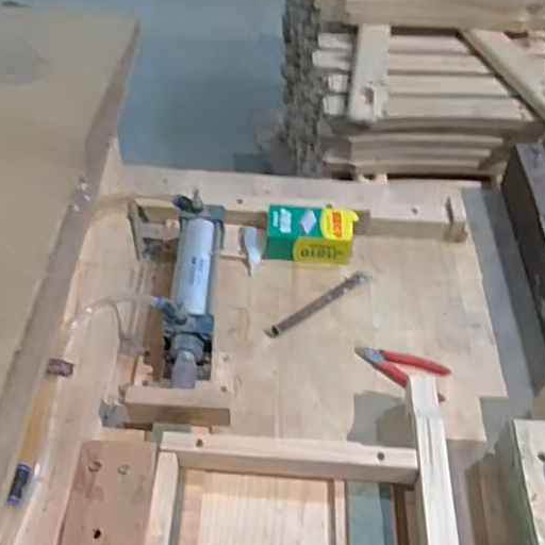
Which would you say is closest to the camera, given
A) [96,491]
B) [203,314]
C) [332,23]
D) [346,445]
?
[96,491]

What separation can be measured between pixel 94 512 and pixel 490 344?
53.7 cm

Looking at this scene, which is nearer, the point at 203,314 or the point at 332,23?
the point at 203,314

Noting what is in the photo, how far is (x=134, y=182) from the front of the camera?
100.4 centimetres

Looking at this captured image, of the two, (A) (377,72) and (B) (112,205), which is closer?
(B) (112,205)

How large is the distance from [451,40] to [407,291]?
0.764 m

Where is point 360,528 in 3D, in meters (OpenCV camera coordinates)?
(0.092, 0.269, 0.645)

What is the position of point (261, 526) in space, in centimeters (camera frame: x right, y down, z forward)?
(-1.2, 27.1, 65.1)

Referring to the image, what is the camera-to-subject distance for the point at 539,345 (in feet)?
2.721

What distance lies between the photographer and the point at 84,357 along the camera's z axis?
696 millimetres

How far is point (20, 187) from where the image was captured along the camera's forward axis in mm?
792

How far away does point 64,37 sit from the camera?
86.3cm

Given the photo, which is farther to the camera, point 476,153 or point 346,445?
point 476,153

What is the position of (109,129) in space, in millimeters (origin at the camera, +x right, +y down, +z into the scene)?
(-214, -186, 838)

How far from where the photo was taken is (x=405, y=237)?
3.122ft

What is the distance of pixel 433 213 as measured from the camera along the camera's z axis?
3.070 ft

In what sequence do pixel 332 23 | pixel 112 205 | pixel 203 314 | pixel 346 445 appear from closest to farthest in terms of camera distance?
pixel 346 445 → pixel 203 314 → pixel 112 205 → pixel 332 23

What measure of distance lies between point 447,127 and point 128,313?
803 mm

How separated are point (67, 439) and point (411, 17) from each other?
113.9 centimetres

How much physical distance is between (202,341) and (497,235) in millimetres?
494

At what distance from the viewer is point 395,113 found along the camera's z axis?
1.310 metres

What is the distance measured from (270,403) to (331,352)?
0.366 ft

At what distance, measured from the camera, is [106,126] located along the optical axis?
83.0cm
